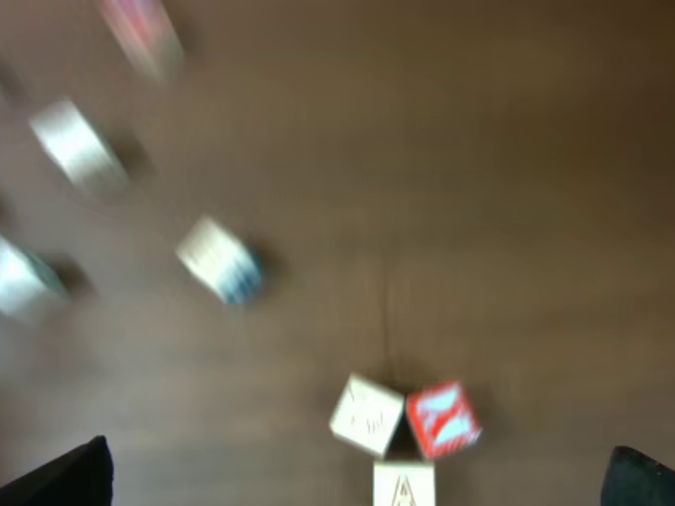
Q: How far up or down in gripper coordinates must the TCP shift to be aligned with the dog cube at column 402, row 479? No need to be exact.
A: Down by 124 millimeters.
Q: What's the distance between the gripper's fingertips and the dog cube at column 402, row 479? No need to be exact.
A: 174 millimeters.
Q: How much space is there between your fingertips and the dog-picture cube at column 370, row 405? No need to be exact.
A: 172 millimeters.
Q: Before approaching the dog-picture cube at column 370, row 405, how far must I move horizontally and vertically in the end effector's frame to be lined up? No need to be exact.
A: Right by 6 millimeters, down by 96 millimeters.
